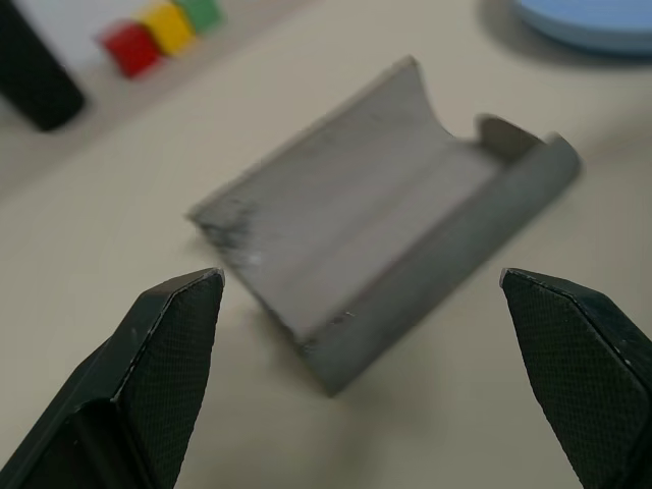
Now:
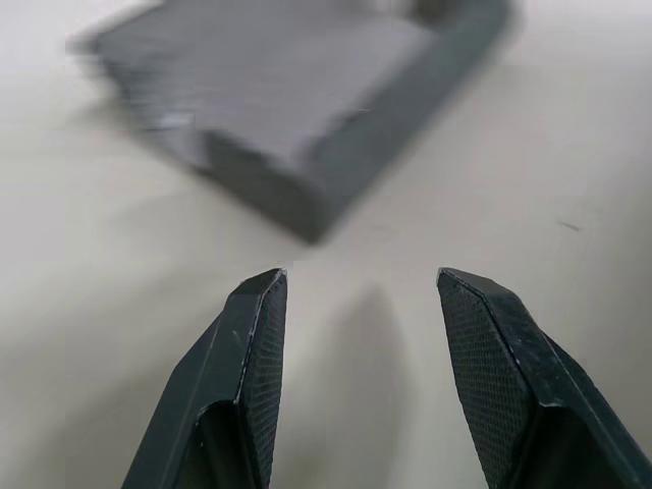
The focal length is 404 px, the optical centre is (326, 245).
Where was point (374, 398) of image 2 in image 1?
out of view
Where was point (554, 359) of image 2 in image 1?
on the gripper
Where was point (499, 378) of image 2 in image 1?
on the gripper
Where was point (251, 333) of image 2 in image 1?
on the gripper
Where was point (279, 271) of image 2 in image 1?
on the gripper
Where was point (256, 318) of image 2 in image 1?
on the gripper
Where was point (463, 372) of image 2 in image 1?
on the gripper
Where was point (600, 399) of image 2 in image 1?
on the gripper
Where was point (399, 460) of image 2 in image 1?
out of view
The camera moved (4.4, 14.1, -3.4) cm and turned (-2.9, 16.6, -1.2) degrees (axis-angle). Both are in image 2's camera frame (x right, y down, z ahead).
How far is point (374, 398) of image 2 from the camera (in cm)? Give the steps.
In image 1: out of view, so can't triangulate
Depth by eye ~ 10.7 cm
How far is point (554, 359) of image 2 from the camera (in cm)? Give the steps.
In image 1: it moves with the camera, so can't triangulate
Depth by eye ~ 6.4 cm
